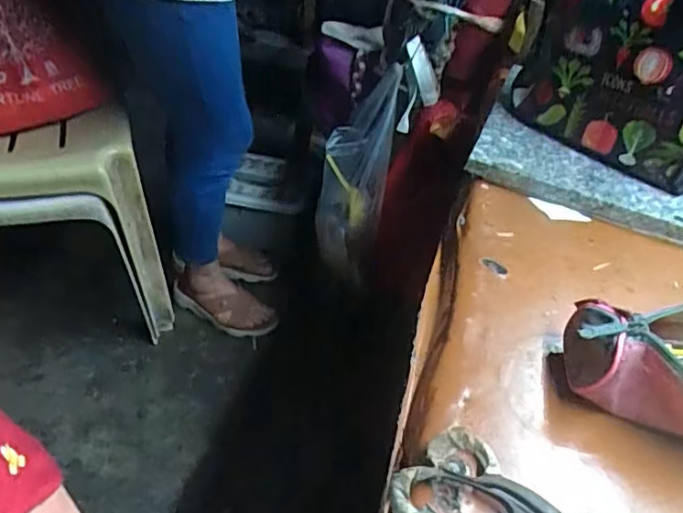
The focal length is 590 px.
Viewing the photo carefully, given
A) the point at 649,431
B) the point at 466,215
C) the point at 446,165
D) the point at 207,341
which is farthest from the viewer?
the point at 207,341

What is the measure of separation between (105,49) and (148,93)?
0.337 ft

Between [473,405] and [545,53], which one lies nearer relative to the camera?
[473,405]

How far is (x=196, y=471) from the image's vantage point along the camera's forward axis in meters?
0.983

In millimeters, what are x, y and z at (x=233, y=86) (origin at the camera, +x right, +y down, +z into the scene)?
(-179, -282, 981)

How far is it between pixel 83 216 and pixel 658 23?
0.832m

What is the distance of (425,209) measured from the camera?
103.7 cm

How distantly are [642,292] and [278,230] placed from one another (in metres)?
0.892

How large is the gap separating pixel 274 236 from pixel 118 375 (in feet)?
1.455

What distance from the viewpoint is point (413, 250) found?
1.081 meters

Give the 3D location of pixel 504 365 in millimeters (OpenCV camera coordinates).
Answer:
(123, 82, 440)

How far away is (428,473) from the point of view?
0.354m

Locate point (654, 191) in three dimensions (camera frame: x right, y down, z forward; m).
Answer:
(0.327, -0.067, 0.611)

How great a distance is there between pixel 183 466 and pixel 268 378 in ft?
0.791

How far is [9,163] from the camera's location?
933mm

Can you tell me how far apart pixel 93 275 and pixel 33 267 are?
12.2 cm

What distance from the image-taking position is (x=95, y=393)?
1074 millimetres

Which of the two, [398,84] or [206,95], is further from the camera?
[206,95]

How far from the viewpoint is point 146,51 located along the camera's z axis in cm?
94.2

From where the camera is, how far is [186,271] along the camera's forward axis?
123.4cm

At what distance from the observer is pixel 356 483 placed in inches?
38.95

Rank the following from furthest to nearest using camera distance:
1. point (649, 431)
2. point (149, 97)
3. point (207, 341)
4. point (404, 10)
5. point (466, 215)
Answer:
point (207, 341) → point (149, 97) → point (404, 10) → point (466, 215) → point (649, 431)

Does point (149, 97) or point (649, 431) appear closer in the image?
point (649, 431)
